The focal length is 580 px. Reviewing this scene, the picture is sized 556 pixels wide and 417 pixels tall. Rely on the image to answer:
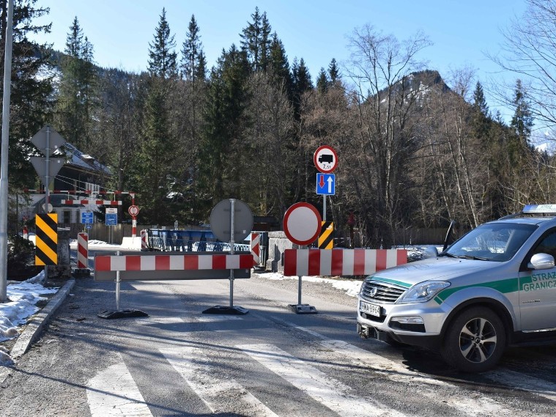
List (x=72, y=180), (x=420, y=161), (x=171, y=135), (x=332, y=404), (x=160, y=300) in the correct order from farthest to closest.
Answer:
1. (x=72, y=180)
2. (x=171, y=135)
3. (x=420, y=161)
4. (x=160, y=300)
5. (x=332, y=404)

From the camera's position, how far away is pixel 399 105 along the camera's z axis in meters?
25.3

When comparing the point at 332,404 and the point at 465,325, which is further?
the point at 465,325

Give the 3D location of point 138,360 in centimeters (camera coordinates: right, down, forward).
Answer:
(-165, 180, 695)

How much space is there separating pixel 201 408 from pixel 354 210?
37.2m

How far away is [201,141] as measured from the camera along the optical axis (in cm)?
5441

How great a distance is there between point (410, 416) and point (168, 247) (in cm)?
2928

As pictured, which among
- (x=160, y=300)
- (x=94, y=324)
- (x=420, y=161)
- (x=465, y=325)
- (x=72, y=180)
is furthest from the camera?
(x=72, y=180)

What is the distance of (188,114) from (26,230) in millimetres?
36725

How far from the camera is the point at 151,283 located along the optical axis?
16.1 meters

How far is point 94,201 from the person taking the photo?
3617 cm

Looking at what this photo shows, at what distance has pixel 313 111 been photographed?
41900 millimetres

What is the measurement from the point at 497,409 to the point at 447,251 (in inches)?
126

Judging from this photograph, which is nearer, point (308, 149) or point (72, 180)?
point (308, 149)

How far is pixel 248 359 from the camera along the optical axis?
22.9 feet

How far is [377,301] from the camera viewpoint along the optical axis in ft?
22.6

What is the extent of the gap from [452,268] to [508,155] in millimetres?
45308

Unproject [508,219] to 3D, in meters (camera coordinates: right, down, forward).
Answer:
(3.11, 0.15, 7.86)

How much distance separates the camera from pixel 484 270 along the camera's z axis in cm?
657

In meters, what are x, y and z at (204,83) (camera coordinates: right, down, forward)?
(-7.84, -13.21, 62.14)

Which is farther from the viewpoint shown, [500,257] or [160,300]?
[160,300]

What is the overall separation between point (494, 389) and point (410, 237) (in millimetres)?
41665

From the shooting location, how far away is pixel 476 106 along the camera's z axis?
4403 cm
